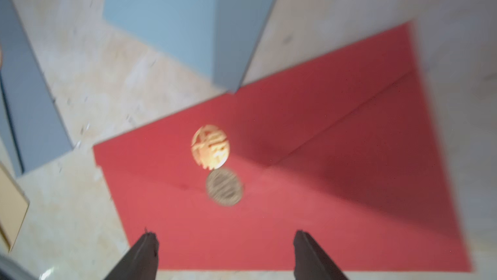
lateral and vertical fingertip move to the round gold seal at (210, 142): 1 centimetre to the left / 1 centimetre up
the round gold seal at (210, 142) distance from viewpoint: 14 centimetres
